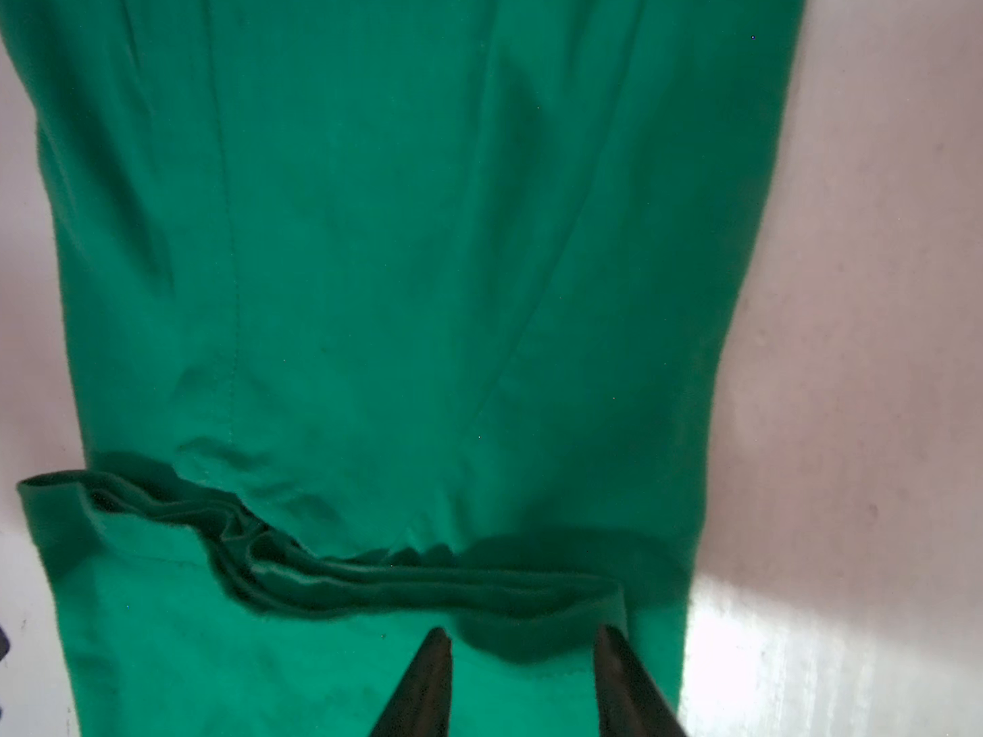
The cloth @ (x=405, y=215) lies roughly 9.7cm from the fingertips.
